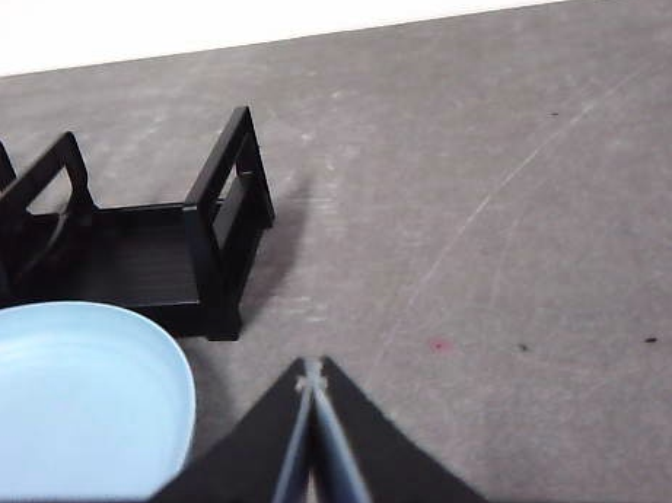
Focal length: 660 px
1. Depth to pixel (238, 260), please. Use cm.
Estimated at 36.2 cm.
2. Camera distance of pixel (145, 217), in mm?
That's 422 mm.
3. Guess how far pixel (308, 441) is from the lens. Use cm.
I'd estimate 11.3 cm.
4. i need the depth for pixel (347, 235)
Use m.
It's 0.398 m away.
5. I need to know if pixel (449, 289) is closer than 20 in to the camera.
yes
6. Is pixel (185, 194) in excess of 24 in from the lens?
no
